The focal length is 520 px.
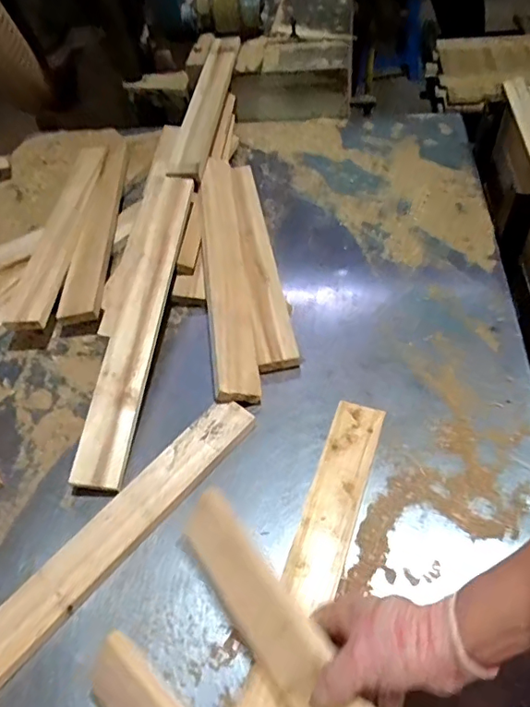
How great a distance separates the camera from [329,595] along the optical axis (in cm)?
53.7

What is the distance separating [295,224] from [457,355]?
411 millimetres

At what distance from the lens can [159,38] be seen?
4.851ft

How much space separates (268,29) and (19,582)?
1.35m

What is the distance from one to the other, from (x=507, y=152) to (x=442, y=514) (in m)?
0.76

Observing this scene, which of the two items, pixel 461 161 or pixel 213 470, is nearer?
pixel 213 470

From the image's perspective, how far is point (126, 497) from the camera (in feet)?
2.03

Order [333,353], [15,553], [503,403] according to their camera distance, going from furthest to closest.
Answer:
[333,353], [503,403], [15,553]

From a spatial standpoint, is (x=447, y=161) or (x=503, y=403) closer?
(x=503, y=403)

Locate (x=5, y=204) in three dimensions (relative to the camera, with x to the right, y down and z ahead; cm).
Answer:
(-55.8, -32.0, 111.6)

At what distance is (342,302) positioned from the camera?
32.84 inches

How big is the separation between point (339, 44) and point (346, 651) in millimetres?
1296

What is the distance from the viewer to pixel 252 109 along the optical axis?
48.29 inches

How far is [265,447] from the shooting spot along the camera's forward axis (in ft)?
2.21

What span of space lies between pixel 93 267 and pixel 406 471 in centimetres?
60.0

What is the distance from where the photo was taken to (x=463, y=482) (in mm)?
616

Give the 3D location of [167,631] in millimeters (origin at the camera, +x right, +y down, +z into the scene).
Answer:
(-101, 290, 541)

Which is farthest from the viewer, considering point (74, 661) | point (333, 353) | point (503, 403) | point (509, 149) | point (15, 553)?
point (509, 149)

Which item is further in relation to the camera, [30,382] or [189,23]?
[189,23]

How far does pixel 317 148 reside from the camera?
1.13m

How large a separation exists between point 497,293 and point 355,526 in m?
0.44

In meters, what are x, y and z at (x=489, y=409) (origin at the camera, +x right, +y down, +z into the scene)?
(0.293, 0.073, 0.677)

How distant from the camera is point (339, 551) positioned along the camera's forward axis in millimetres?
565
